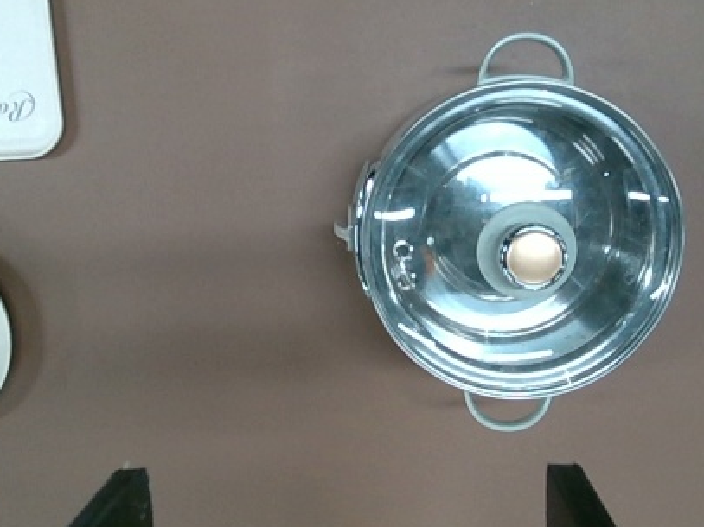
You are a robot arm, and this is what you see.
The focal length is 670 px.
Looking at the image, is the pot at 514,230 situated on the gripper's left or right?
Right.
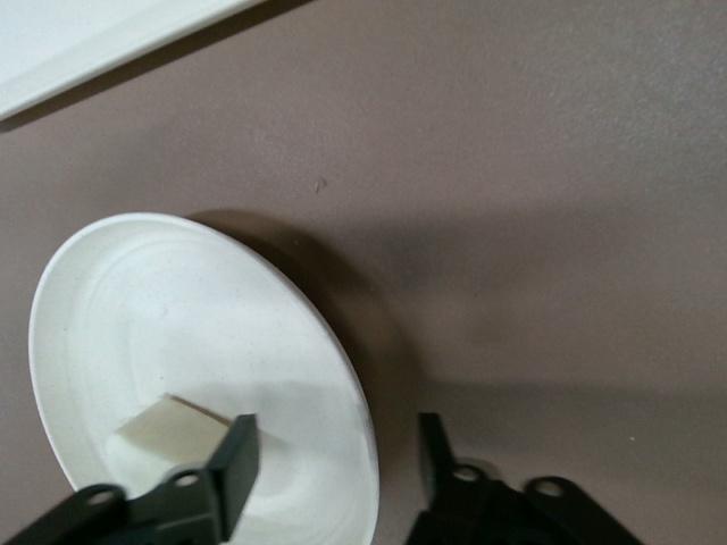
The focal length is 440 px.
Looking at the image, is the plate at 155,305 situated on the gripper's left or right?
Left.
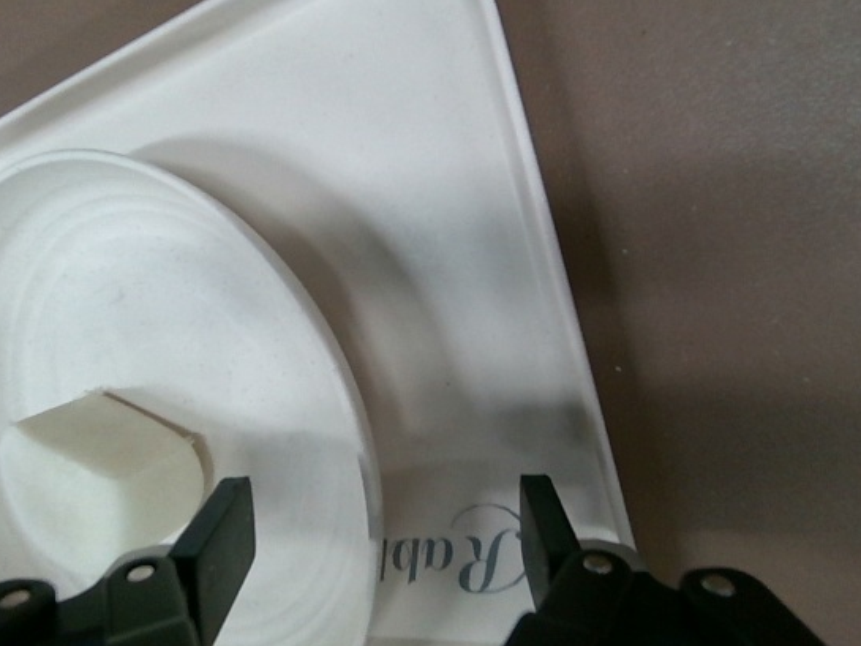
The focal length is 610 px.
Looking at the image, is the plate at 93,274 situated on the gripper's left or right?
Left.
